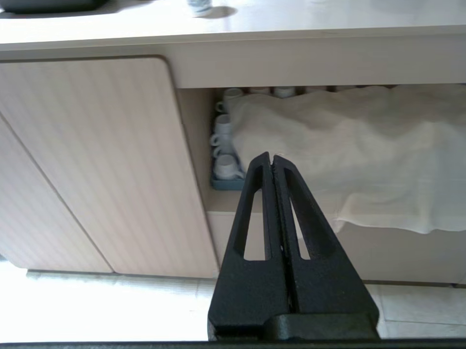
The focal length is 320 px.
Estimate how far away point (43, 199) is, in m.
0.905
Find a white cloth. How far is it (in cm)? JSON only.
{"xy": [397, 147], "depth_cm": 79.6}
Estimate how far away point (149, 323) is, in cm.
109.4
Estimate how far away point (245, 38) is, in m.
0.544
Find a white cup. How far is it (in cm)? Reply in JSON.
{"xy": [227, 171], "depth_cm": 92.0}
